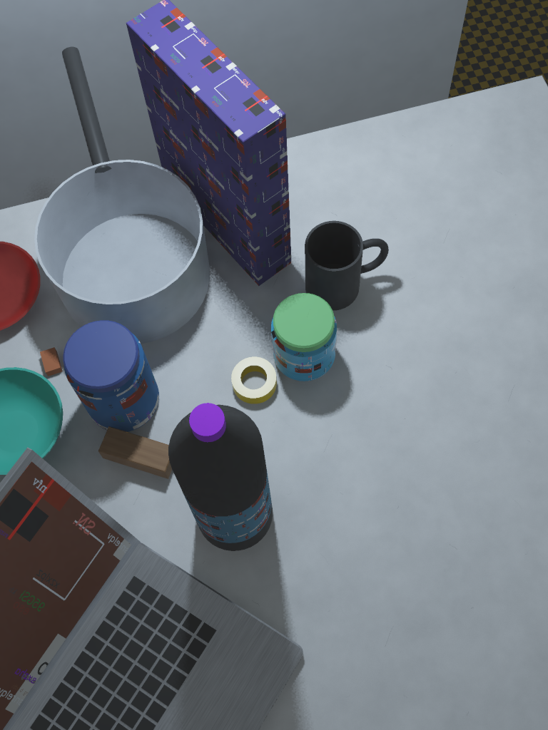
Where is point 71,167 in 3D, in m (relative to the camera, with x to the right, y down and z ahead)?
(-0.359, -0.350, 1.643)

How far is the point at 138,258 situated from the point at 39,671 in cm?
52.1

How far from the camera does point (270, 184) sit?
1.013 m

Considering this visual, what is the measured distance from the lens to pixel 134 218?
1.232 m

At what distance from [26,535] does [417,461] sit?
45.0 cm

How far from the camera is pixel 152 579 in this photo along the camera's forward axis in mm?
1030

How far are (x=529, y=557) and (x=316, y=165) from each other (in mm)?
584

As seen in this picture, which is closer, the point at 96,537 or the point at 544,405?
the point at 96,537

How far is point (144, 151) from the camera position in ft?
5.433

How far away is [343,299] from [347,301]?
0.043 feet

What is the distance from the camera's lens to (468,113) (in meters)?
1.285

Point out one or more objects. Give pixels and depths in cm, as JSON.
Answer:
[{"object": "box", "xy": [217, 137], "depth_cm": 97.1}, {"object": "bottle", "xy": [222, 475], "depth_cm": 82.4}]

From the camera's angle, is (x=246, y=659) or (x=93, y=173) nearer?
(x=246, y=659)

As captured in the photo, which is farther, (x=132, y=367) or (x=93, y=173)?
(x=93, y=173)

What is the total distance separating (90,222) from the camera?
121.4cm

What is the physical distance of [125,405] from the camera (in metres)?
1.040

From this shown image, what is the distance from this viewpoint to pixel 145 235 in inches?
48.04

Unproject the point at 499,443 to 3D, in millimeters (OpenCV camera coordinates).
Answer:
(266, 92, 1091)
